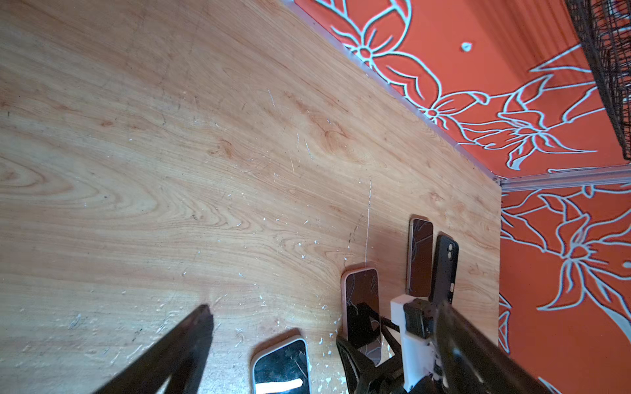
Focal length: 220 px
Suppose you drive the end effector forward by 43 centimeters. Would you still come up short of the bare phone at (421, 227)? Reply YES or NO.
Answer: NO
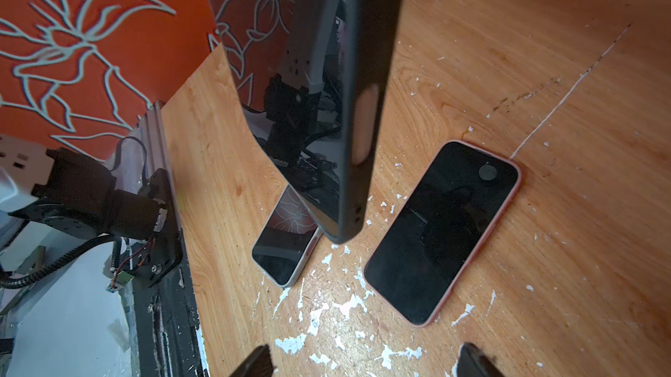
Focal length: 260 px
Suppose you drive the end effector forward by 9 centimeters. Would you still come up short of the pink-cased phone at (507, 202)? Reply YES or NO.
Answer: YES
